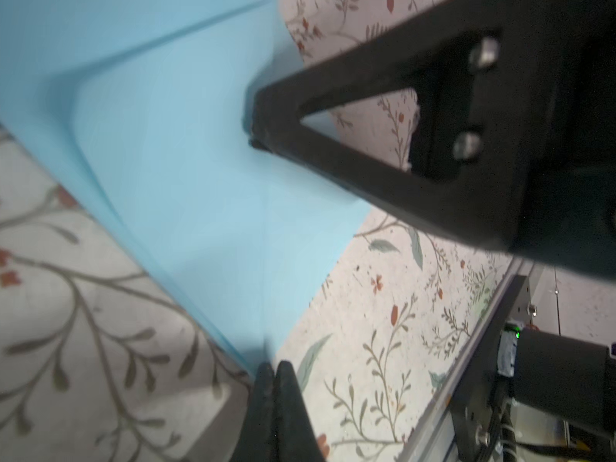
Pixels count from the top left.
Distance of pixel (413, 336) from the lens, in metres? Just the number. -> 0.175
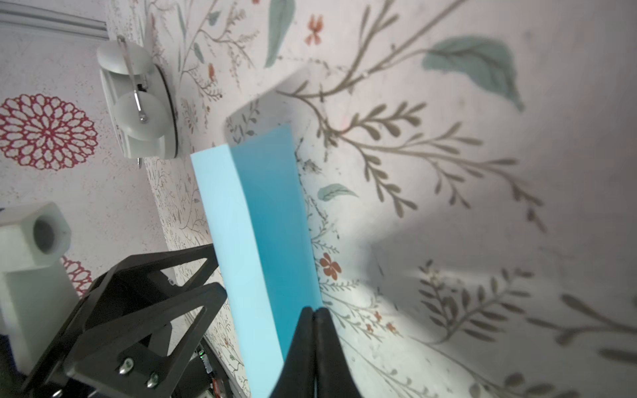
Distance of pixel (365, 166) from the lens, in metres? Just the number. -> 0.088
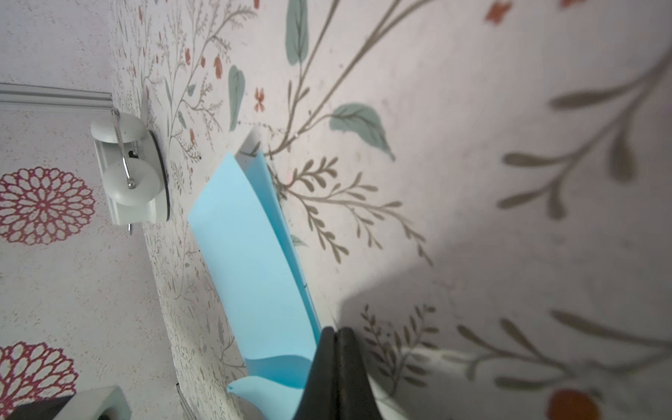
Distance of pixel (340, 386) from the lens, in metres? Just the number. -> 0.071
